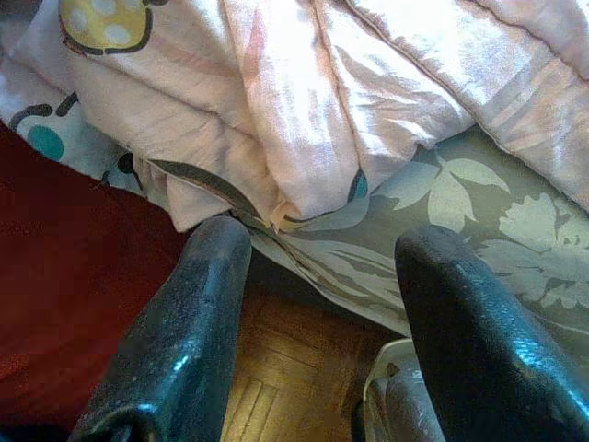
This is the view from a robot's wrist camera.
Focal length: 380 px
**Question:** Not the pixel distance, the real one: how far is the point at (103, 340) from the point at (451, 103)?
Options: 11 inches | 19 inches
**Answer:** 19 inches

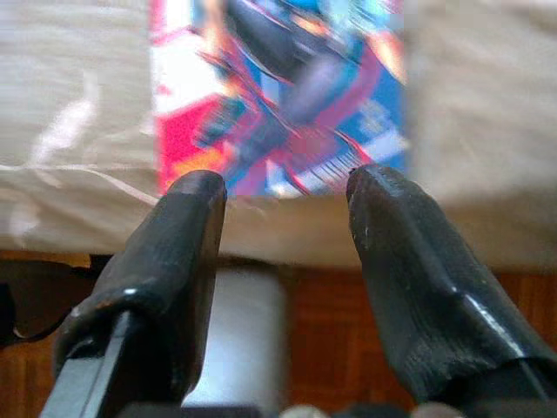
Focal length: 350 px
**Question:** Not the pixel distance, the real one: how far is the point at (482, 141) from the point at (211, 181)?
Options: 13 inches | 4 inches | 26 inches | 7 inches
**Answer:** 7 inches

